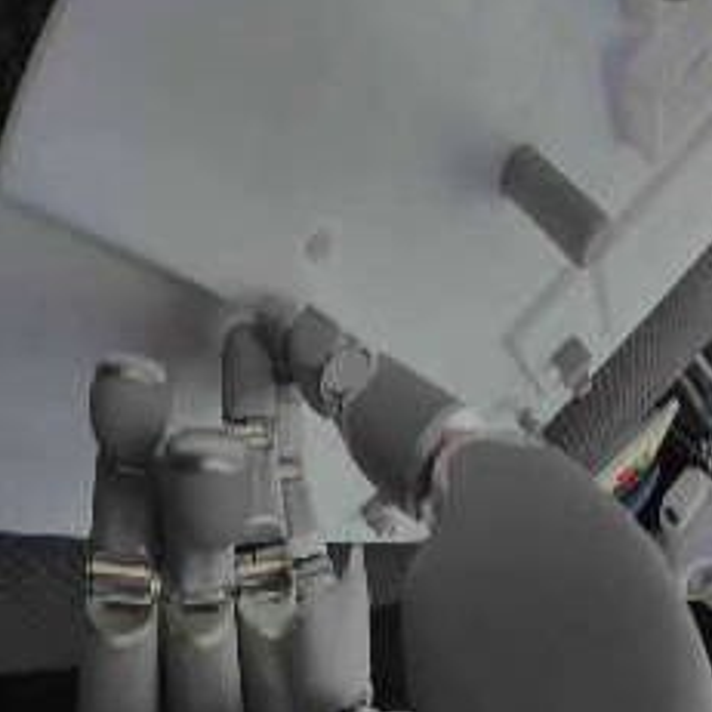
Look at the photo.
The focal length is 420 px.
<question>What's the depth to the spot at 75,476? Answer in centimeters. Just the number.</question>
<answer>13.0</answer>
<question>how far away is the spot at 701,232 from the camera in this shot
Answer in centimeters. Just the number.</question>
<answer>27.6</answer>
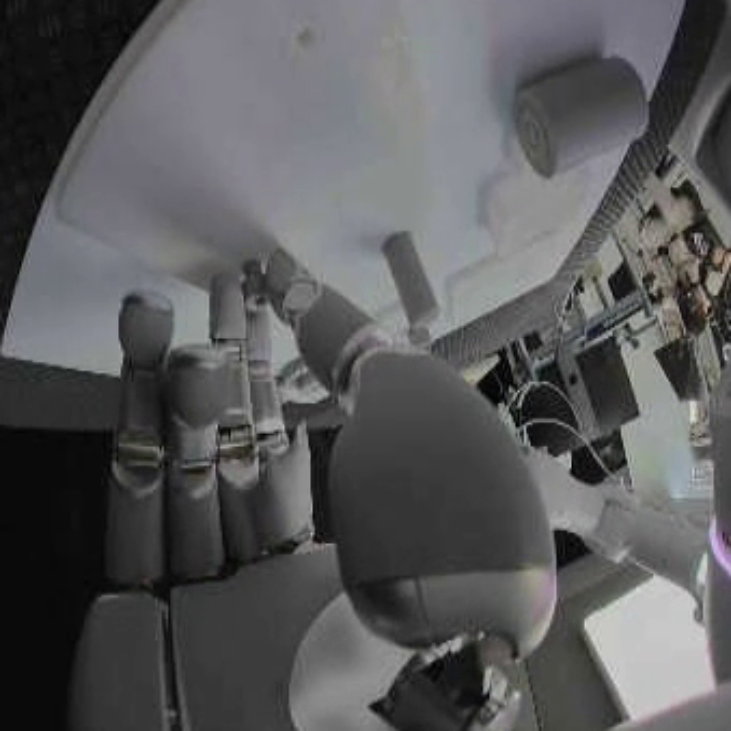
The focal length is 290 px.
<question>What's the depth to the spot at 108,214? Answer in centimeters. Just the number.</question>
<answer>6.6</answer>
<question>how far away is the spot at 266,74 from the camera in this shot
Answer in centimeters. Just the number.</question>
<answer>6.2</answer>
